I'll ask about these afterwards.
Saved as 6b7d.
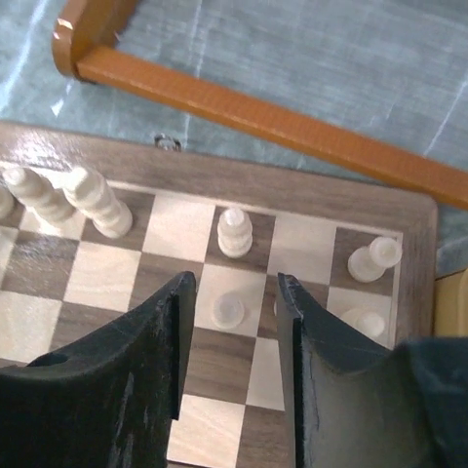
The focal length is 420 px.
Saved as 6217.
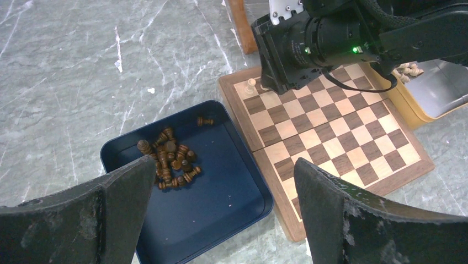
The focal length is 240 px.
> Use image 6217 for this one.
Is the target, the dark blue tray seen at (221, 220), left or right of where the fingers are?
left
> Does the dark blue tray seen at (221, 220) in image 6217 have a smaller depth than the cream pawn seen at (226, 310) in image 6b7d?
no
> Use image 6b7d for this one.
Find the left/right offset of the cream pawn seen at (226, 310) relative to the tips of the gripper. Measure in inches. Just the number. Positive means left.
0.2
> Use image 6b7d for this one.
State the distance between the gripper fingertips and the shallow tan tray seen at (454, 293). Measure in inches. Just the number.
4.2
